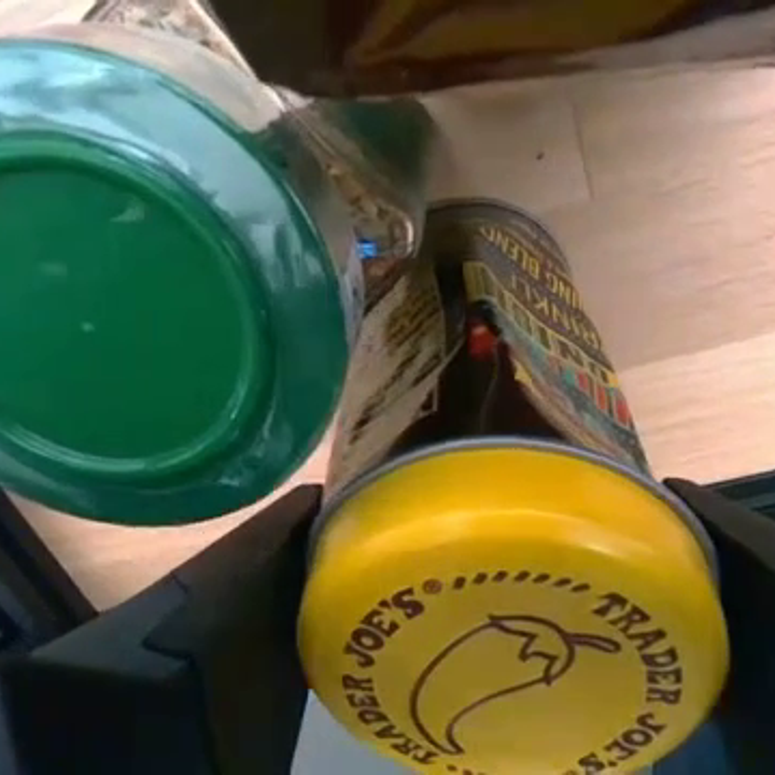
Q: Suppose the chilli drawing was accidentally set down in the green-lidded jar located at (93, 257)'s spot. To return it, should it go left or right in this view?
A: right
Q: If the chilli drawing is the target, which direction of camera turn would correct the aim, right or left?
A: right
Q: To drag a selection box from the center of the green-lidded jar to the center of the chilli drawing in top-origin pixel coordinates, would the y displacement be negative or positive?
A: positive
